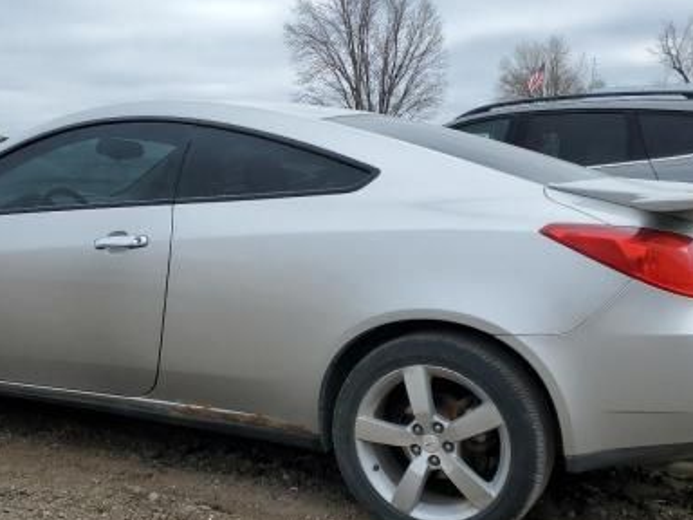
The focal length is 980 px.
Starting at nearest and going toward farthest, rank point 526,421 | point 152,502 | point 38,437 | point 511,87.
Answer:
point 526,421 < point 152,502 < point 38,437 < point 511,87

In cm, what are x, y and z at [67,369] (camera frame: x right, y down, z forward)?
(-108, 42, 370)

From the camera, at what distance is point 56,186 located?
12.7ft

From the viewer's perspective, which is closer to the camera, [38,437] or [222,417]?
[222,417]

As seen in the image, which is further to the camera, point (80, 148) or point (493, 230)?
point (80, 148)

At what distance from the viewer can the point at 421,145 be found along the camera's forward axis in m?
3.37

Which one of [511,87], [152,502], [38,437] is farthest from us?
[511,87]

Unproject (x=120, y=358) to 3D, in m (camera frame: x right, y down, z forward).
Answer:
(-0.84, 0.36, 3.55)

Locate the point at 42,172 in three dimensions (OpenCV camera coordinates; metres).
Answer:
(-1.24, -0.36, 3.93)

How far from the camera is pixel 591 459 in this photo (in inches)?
114

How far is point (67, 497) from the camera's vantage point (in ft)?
11.2

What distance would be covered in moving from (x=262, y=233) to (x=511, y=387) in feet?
3.23

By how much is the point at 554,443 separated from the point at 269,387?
96cm

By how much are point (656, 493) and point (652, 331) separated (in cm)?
100

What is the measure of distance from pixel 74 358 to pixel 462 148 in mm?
1640

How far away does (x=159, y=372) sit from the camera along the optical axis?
3.50m

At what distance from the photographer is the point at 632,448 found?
2.88 metres

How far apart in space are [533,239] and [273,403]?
1051mm

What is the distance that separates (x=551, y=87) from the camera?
65.8 metres

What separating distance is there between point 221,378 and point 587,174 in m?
1.48

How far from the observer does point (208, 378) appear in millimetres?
3407

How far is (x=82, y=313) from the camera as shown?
3602 millimetres

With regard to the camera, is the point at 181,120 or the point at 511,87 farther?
the point at 511,87
